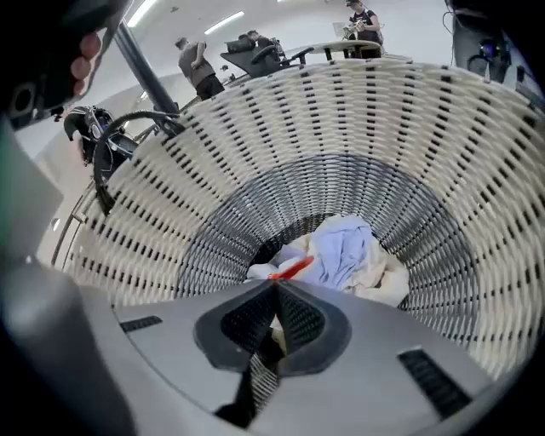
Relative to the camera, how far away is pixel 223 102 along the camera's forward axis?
0.130m

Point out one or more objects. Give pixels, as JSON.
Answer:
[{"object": "basket", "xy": [410, 137]}, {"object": "clothes", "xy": [343, 254]}]

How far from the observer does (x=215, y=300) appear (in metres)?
0.066
